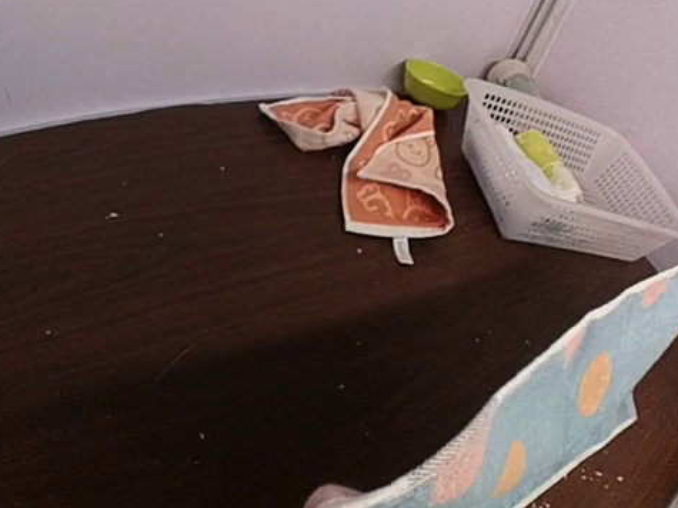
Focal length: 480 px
Tell me the distance between the camera and the surface at 207,229. Measure in m.
Answer: 0.458
Is the surface at 623,471 at less than 0.2 meters from the camera? (yes/no)
Answer: no
how far is it the surface at 102,338 to the surface at 441,133
Measure in m.
Answer: 0.577
What distance separates the surface at 207,229 from the surface at 134,211, in m?
Answer: 0.076
is the surface at 390,70 more distant from the lens than the surface at 102,338
(yes/no)
Answer: yes
how far the surface at 623,471 from the surface at 390,70
Measure in m.
Answer: 0.676
Measure how much further back the surface at 441,133 is relative to the surface at 134,211. Measure in m.
Answer: 0.283
depth from camera for the surface at 117,217
Measure in m.
Answer: 0.434
